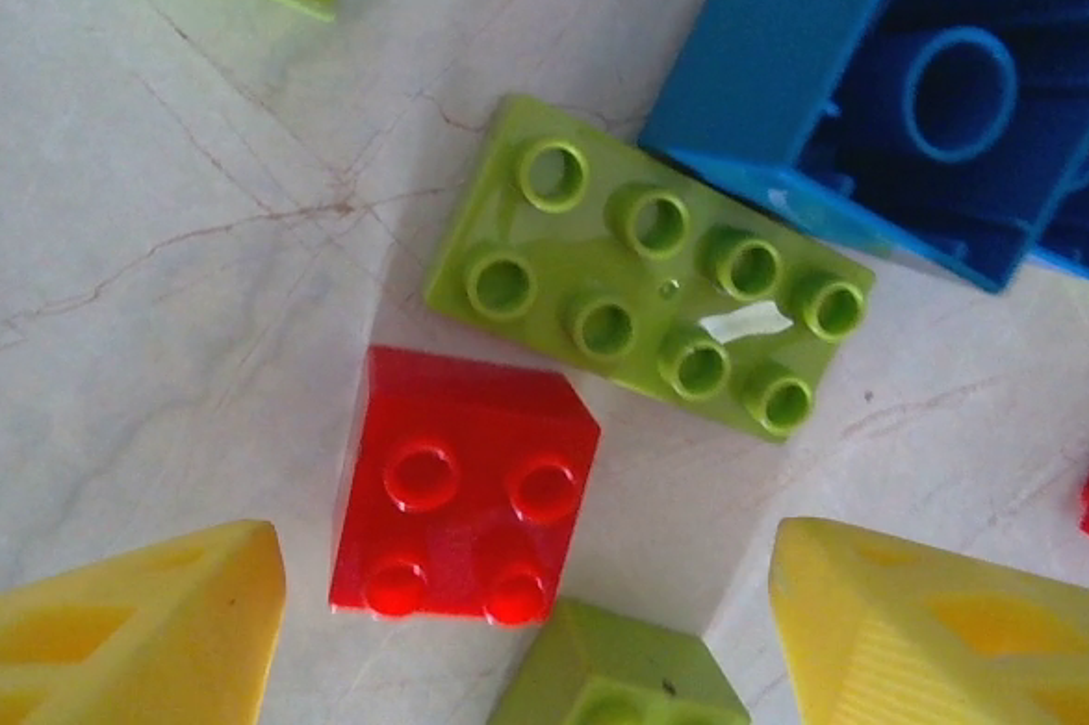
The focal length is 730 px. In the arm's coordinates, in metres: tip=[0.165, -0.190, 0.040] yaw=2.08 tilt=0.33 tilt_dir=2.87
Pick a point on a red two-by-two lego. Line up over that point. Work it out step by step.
Red two-by-two lego: pixel (466, 484)
Going straight down, the gripper lands at: (526, 557)
Gap right in the image: about -0.008 m
Gap up in the image: about 0.011 m
Image right, in the arm's axes = (cos(yaw), sin(yaw)) = (cos(2.08), sin(2.08)) = (-0.487, 0.873)
Image up, in the arm's axes = (-sin(yaw), cos(yaw)) = (-0.873, -0.487)
Move = gap right * image right + gap up * image up = -0.008 * (-0.487, 0.873) + 0.011 * (-0.873, -0.487) = (-0.006, -0.012) m
Target = tip + move = (0.165, -0.190) + (-0.006, -0.012) = (0.159, -0.202) m
Distance to move = sqrt((-0.006)^2 + (-0.012)^2) = 0.013 m
Already lined up (within 0.02 m)? 0.013 < 0.02, so yes
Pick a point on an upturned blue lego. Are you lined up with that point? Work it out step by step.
Upturned blue lego: pixel (902, 65)
Going straight down, the gripper lands at: (526, 557)
Gap right in the image: about 0.035 m
Gap up in the image: about 0.059 m
Image right, in the arm's axes = (cos(yaw), sin(yaw)) = (cos(2.08), sin(2.08)) = (-0.487, 0.873)
Image up, in the arm's axes = (-sin(yaw), cos(yaw)) = (-0.873, -0.487)
Move = gap right * image right + gap up * image up = 0.035 * (-0.487, 0.873) + 0.059 * (-0.873, -0.487) = (-0.069, 0.002) m
Target = tip + move = (0.165, -0.190) + (-0.069, 0.002) = (0.096, -0.188) m
Distance to move = sqrt((-0.069)^2 + 0.002^2) = 0.069 m
Lined up (within 0.02 m)? 0.069 >= 0.02, so no
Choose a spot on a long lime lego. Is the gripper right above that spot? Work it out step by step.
Long lime lego: pixel (652, 271)
Going straight down, the gripper lands at: (526, 557)
Gap right in the image: about 0.021 m
Gap up in the image: about 0.034 m
Image right, in the arm's axes = (cos(yaw), sin(yaw)) = (cos(2.08), sin(2.08)) = (-0.487, 0.873)
Image up, in the arm's axes = (-sin(yaw), cos(yaw)) = (-0.873, -0.487)
Move = gap right * image right + gap up * image up = 0.021 * (-0.487, 0.873) + 0.034 * (-0.873, -0.487) = (-0.040, 0.002) m
Target = tip + move = (0.165, -0.190) + (-0.040, 0.002) = (0.125, -0.188) m
Distance to move = sqrt((-0.040)^2 + 0.002^2) = 0.040 m
Lined up (within 0.02 m)? 0.040 >= 0.02, so no
